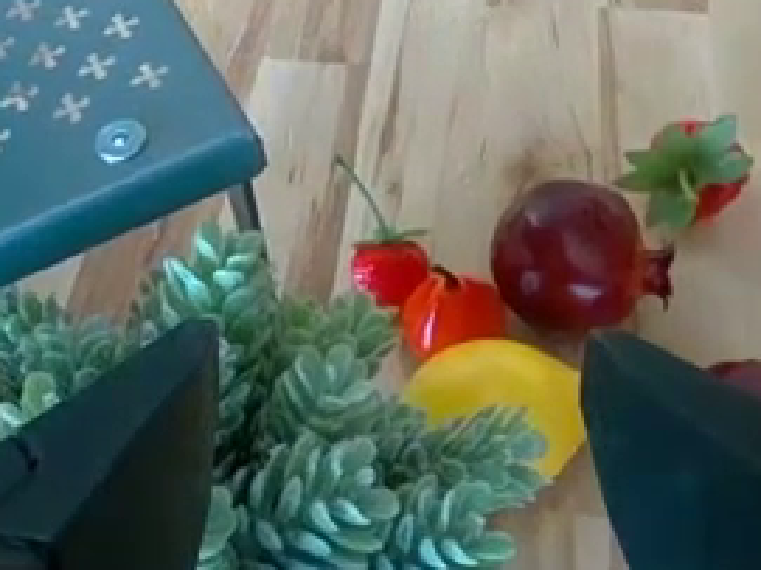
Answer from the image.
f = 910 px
Q1. If the strawberry at (692, 169) stays put, which way does the dark red pomegranate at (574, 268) go to reach it, right or left? Format: JSON
A1. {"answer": "right"}

Q2. Is the dark red pomegranate under 100 mm across? Format: JSON
A2. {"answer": true}

Q3. When the dark red pomegranate is moved to the strawberry at (692, 169), is the motion up or down in the image? Format: JSON
A3. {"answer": "up"}

